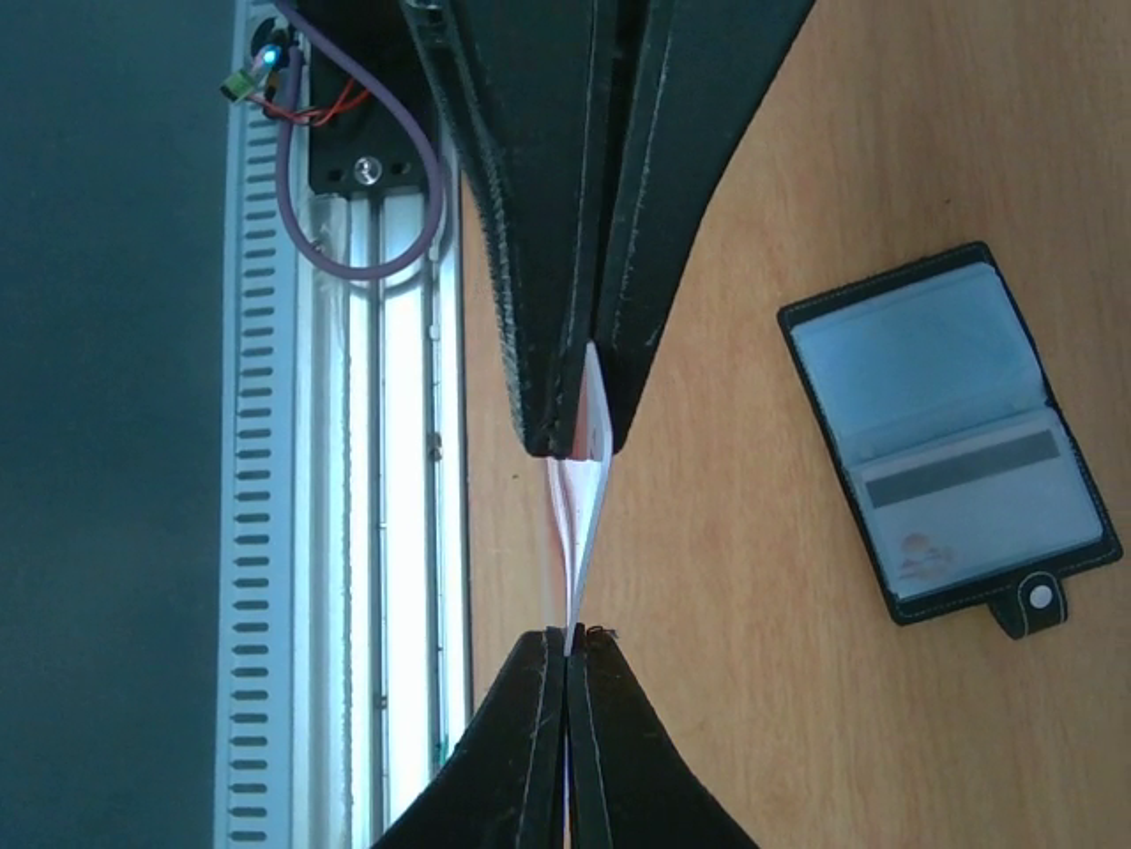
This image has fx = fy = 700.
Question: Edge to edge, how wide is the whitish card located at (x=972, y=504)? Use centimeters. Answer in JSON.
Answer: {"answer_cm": 6}

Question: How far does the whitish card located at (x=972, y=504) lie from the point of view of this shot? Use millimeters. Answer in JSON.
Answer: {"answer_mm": 307}

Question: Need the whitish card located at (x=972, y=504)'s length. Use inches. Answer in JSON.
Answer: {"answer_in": 4}

